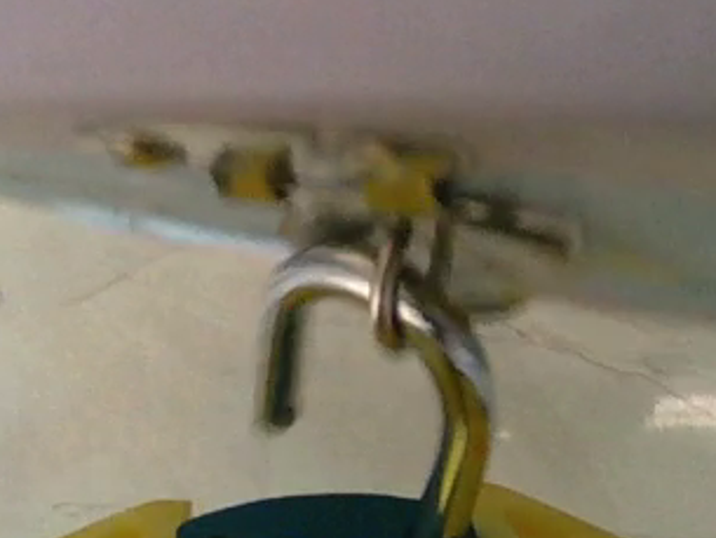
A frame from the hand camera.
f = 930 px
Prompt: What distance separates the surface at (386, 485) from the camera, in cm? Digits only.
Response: 21.2

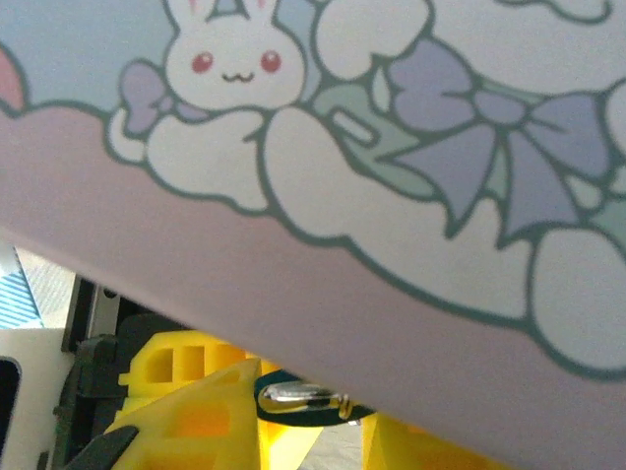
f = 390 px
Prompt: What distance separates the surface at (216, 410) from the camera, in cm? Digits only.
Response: 6.8

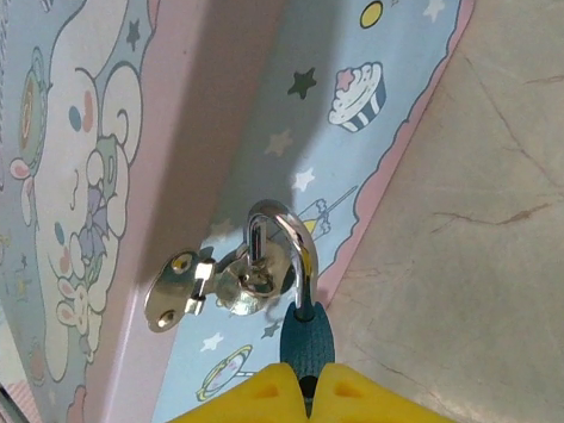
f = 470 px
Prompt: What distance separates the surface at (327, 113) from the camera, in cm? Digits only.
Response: 10.2

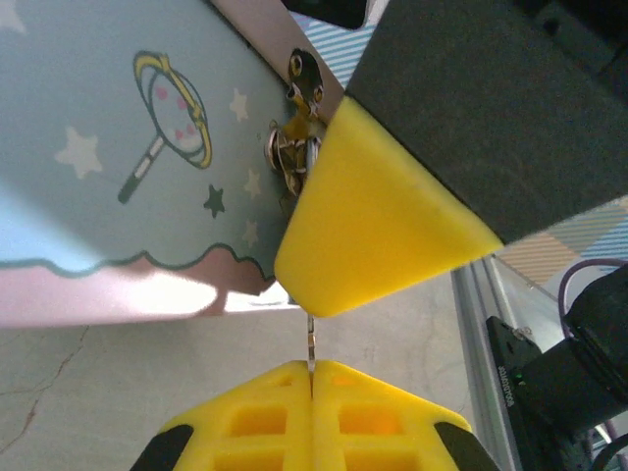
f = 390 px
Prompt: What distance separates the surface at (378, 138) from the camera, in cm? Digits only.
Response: 6.4

